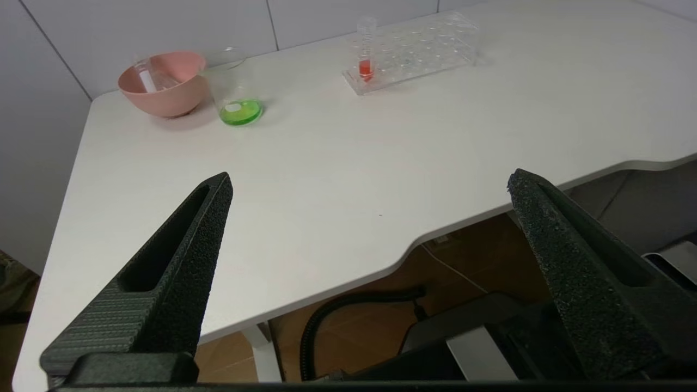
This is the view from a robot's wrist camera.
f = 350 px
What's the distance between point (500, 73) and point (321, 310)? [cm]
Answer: 85.8 centimetres
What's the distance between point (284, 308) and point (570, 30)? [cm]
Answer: 77.7 centimetres
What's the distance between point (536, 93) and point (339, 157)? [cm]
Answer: 35.6 centimetres
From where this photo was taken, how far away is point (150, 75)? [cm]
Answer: 63.6 centimetres
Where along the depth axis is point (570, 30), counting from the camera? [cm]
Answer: 71.6 centimetres
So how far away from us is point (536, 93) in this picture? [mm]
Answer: 589 millimetres
